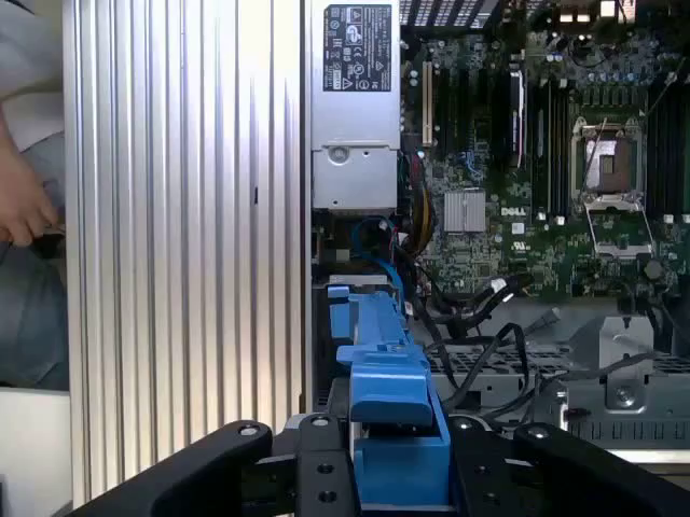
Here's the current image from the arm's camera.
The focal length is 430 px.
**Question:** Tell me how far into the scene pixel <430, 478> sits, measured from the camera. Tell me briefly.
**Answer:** In camera coordinates, pixel <430, 478> has a depth of 10.3 cm.

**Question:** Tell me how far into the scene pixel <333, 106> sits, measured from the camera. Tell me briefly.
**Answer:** In camera coordinates, pixel <333, 106> has a depth of 31.1 cm.

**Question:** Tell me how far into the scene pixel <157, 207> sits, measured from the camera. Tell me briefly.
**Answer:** In camera coordinates, pixel <157, 207> has a depth of 48.2 cm.

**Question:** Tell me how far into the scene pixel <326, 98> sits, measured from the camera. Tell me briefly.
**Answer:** In camera coordinates, pixel <326, 98> has a depth of 31.1 cm.

